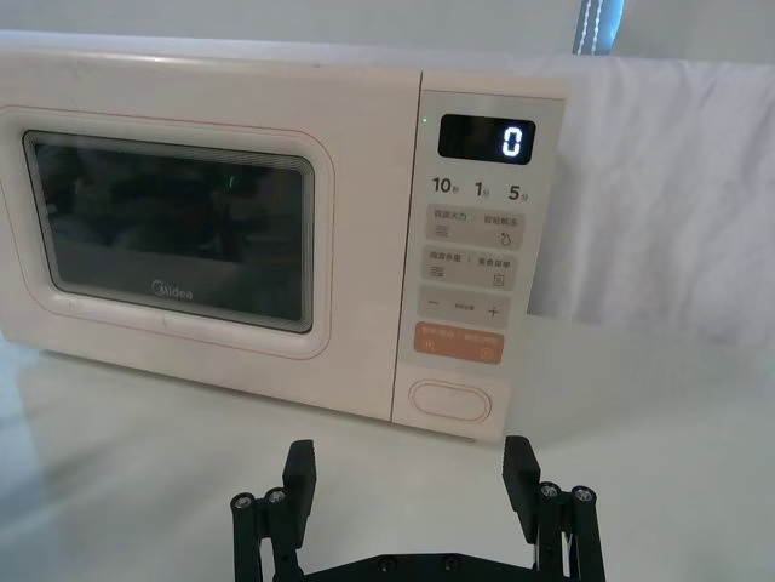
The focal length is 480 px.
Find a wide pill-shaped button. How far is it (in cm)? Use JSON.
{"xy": [451, 400], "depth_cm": 33.7}
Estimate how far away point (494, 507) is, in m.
0.305
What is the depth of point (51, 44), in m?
0.311
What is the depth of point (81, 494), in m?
0.290
